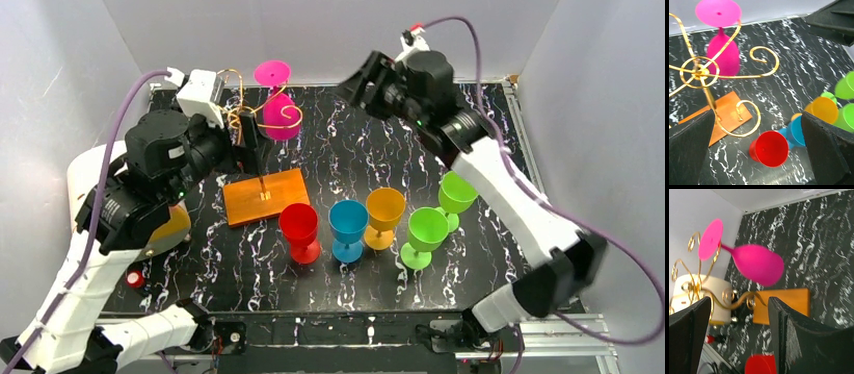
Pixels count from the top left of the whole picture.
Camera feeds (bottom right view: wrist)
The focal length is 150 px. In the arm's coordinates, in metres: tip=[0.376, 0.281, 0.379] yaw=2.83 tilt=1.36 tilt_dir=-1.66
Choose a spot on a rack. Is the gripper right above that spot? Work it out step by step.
Rack: pixel (700, 289)
Spot straight below the gripper: (844, 325)
Offset right in the picture: about -0.177 m
Offset up in the picture: about 0.067 m
Picture right, in the arm's axes = (cos(yaw), sin(yaw)) = (cos(2.83), sin(2.83)) = (-0.952, 0.307)
Picture up, in the arm's axes = (-sin(yaw), cos(yaw)) = (-0.307, -0.952)
Move = offset right * picture right + offset up * picture up = -0.177 * (-0.952, 0.307) + 0.067 * (-0.307, -0.952) = (0.148, -0.118) m
New position = tip + move = (0.376, 0.281) + (0.148, -0.118) = (0.524, 0.163) m
Distance to move = sqrt(0.148^2 + (-0.118)^2) = 0.189 m
Lined up (within 0.02 m)? 0.189 >= 0.02, so no
